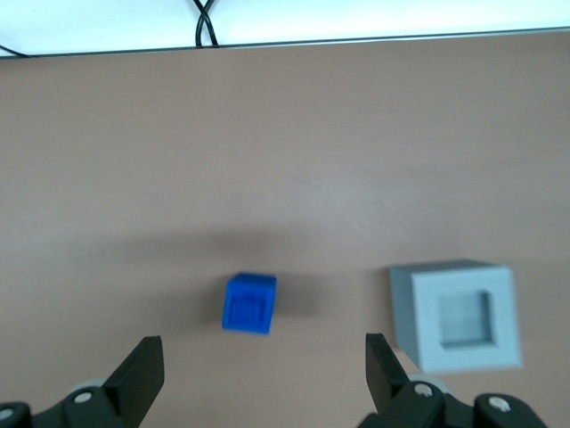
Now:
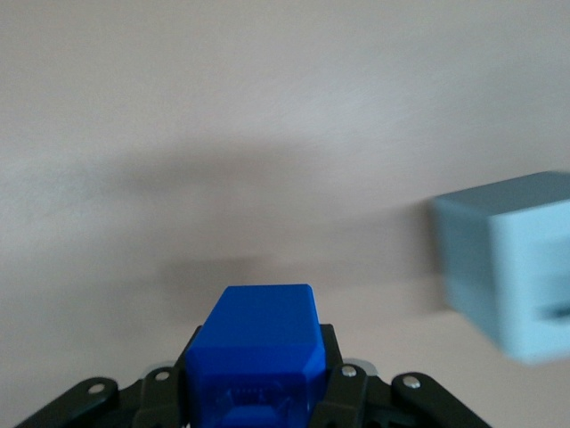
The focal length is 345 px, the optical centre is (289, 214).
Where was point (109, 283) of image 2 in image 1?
[165, 295]
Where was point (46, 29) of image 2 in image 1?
[167, 135]
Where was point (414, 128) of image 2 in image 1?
[379, 220]
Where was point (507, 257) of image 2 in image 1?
[420, 301]
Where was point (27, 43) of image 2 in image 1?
[154, 141]
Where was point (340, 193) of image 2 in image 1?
[328, 255]
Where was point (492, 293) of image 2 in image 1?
[413, 326]
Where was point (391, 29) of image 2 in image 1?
[369, 160]
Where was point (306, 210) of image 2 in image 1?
[305, 264]
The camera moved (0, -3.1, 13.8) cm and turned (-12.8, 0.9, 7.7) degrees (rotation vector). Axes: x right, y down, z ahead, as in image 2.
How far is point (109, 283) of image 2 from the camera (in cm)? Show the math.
Same point in image 1: (165, 295)
Lens distortion: small
With the camera's turn undone = (165, 295) rotated by (12.8, -0.9, -7.7) degrees = (169, 233)
Disparity in x = 169 − 109 = 60 px
Pixels from centre = 169 − 289 = -120 px
Depth = (focal length × move right − pixels from centre × move ahead) ÷ disparity = (345 × 0 − (-120) × 13.8) ÷ 60 = (0 − (-1656)) ÷ 60 = 1656 ÷ 60 = 27.6 cm
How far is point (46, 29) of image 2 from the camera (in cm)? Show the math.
Same point in image 1: (167, 135)
Lens distortion: small
With the camera's turn undone = (167, 135) rotated by (12.8, -0.9, -7.7) degrees = (136, 67)
Disparity in x = 136 − 46 = 90 px
Pixels from centre = 136 − 289 = -153 px
Depth = (focal length × move right − pixels from centre × move ahead) ÷ disparity = (345 × 0 − (-153) × 13.8) ÷ 90 = (0 − (-2111.4)) ÷ 90 = 2111.4 ÷ 90 = 23.5 cm
